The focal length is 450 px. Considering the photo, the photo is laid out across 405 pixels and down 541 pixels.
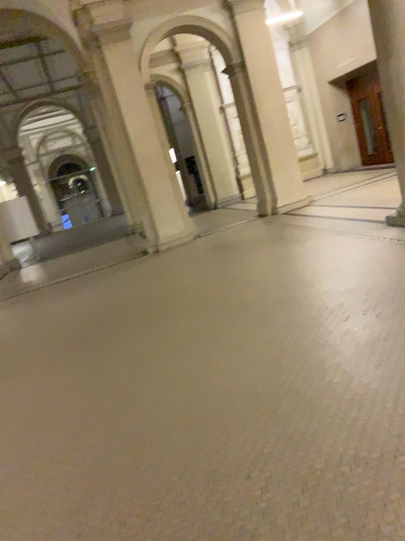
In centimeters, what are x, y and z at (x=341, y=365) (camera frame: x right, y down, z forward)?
(88, 63, 282)

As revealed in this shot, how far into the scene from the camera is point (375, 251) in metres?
4.89

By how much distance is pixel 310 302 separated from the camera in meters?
4.05

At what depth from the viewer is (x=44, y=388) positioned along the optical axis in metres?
3.79

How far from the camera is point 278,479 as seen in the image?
2006 millimetres

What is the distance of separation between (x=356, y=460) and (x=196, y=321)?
8.19 feet

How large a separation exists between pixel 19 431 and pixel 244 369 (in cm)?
165

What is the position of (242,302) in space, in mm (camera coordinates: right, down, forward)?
(415, 379, 4535)

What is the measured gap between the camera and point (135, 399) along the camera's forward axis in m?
3.14

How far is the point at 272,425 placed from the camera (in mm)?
2410

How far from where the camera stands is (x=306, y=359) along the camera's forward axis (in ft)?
9.94

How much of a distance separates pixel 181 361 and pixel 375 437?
5.69 ft

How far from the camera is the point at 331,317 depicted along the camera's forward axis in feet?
11.8

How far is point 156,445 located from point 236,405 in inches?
20.6

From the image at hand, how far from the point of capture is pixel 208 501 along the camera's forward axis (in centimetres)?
199

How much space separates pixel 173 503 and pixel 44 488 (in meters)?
0.83

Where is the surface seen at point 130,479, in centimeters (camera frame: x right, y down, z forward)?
(-36, 110, 230)
